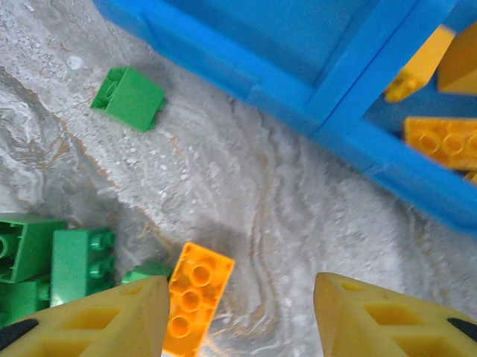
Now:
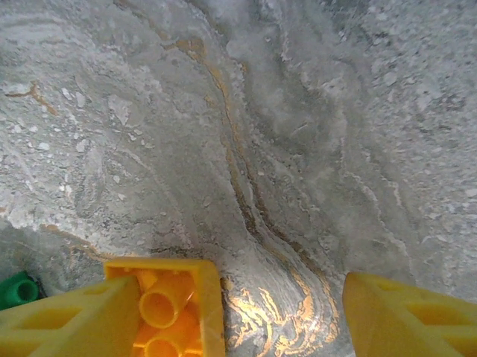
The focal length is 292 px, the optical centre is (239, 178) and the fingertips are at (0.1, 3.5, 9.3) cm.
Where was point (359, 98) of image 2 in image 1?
[323, 217]
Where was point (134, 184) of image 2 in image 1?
[201, 208]
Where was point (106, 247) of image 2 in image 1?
[167, 234]
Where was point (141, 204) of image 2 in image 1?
[199, 220]
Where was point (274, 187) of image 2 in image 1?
[270, 241]
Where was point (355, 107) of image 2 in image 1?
[321, 220]
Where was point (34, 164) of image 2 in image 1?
[152, 173]
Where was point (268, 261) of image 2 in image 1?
[252, 277]
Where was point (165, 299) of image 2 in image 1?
[205, 271]
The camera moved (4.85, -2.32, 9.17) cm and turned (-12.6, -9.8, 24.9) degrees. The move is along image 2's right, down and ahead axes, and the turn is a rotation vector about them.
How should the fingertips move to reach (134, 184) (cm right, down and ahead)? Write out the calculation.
Match in image 1: (201, 208)
Lens distortion: small
Corrected for the turn = (201, 208) rotated by (12.6, 9.8, -24.9) degrees = (252, 148)
Parallax in x = 252 - 134 = 118 px
Pixels from centre = 252 - 239 = 13 px
Depth = (focal length * move right - pixels from centre * move ahead) / parallax = (292 * 4.85 - 13 * 9.17) / 118 = (1416.2 - 119.21) / 118 = 1296.99 / 118 = 11.0 cm
Right of the camera = (x - centre x) * depth / focal length = (134 - 239) * 11.0 / 292 = -4.0 cm
Down from the camera = (y - centre y) * depth / focal length = (184 - 178) * 11.0 / 292 = 0.2 cm
From the fingertips = (right, down, depth) - fingertips = (-4.0, 0.2, 11.0) - (0.1, 3.5, 9.3) = (-4.1, -3.3, 1.7) cm
Between the fingers? no
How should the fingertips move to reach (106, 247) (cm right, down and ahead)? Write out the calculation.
Match in image 1: (167, 234)
Lens distortion: small
Corrected for the turn = (167, 234) rotated by (12.6, 9.8, -24.9) degrees = (233, 184)
Parallax in x = 233 - 106 = 127 px
Pixels from centre = 233 - 239 = -6 px
Depth = (focal length * move right - pixels from centre * move ahead) / parallax = (292 * 4.85 - (-6) * 9.17) / 127 = (1416.2 - (-55.02)) / 127 = 1471.22 / 127 = 11.6 cm
Right of the camera = (x - centre x) * depth / focal length = (106 - 239) * 11.6 / 292 = -5.3 cm
Down from the camera = (y - centre y) * depth / focal length = (247 - 178) * 11.6 / 292 = 2.7 cm
From the fingertips = (right, down, depth) - fingertips = (-5.3, 2.7, 11.6) - (0.1, 3.5, 9.3) = (-5.4, -0.8, 2.3) cm
Between the fingers? no
